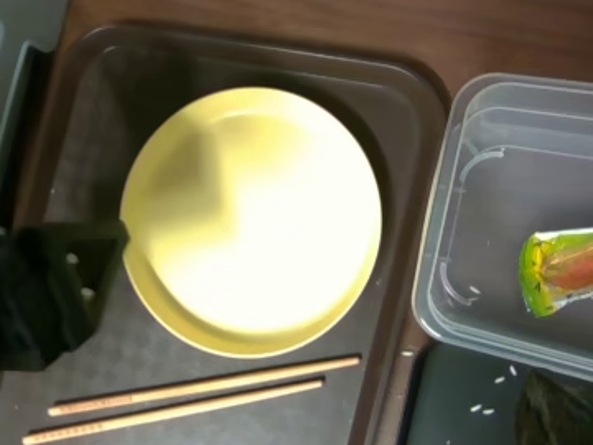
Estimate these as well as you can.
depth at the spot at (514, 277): 13.9 inches
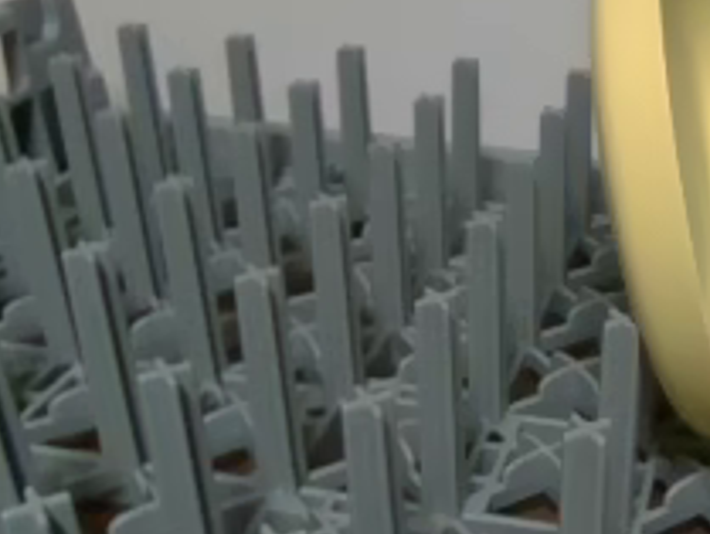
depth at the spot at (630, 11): 10.7 inches
